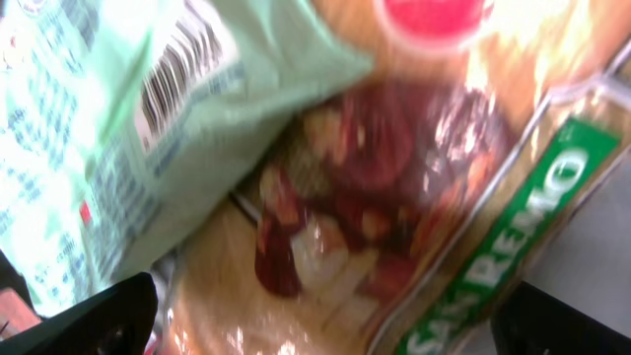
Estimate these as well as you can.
left-right and up-down from the gripper's centerline to the snack pack @ (421, 181) (inches; use signs: + is right and up): 0.8, 1.8
measured fingertip distance to the green packet @ (156, 88) (inches): 2.7
